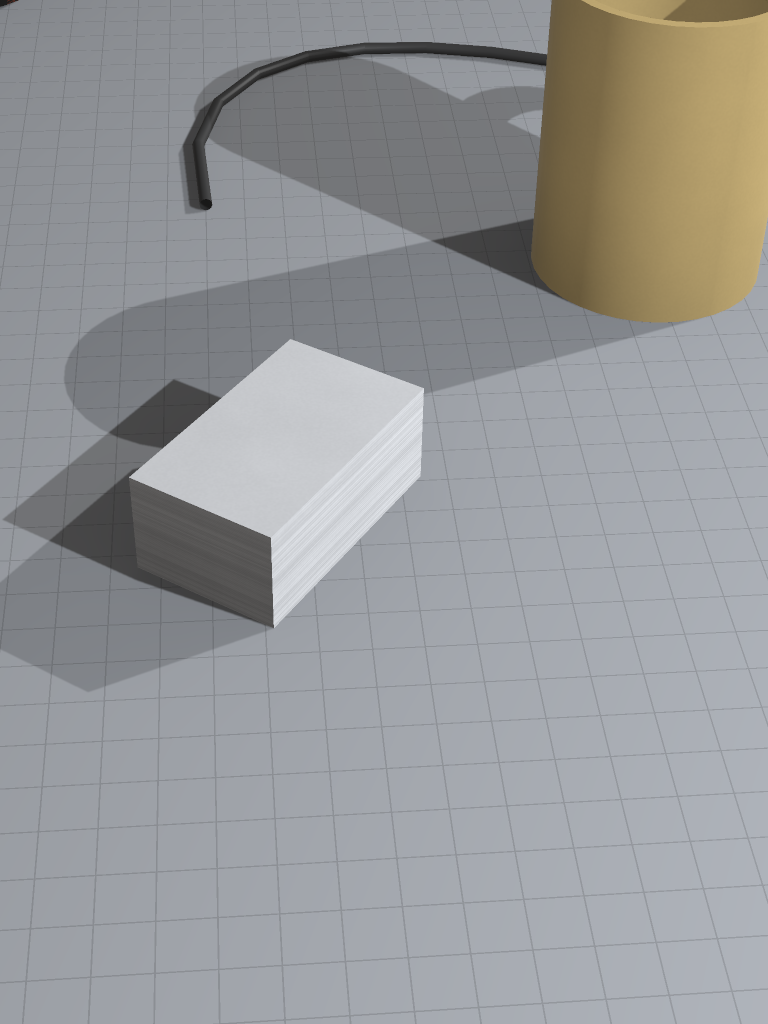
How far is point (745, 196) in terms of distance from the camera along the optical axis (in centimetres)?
48.7

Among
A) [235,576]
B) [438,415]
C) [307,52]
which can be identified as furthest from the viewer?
[307,52]

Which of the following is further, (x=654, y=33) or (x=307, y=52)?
(x=307, y=52)

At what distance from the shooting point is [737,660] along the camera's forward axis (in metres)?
0.400

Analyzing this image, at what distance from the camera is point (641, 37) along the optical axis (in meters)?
0.452

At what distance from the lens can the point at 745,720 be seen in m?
0.386

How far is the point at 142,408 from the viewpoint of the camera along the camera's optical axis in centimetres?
46.9

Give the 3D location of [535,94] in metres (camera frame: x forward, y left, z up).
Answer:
(0.612, -0.053, 0.145)

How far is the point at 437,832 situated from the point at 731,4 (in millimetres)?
270

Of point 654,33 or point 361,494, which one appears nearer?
point 361,494

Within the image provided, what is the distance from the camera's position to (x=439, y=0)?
2.201 feet

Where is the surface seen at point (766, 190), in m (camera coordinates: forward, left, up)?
(0.495, -0.107, 0.090)

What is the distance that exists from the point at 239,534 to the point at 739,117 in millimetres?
183

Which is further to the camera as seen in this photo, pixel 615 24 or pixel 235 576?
pixel 615 24

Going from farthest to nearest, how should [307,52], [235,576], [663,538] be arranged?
[307,52]
[663,538]
[235,576]

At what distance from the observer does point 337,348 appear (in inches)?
19.38

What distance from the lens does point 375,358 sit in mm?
489

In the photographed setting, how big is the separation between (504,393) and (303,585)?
0.097 meters

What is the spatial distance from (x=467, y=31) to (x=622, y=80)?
0.202 m

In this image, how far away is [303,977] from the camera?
33.3 centimetres

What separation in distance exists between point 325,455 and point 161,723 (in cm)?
7.4

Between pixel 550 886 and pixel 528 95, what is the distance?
341 millimetres

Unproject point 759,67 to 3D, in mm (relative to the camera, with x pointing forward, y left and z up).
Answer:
(460, -98, 116)
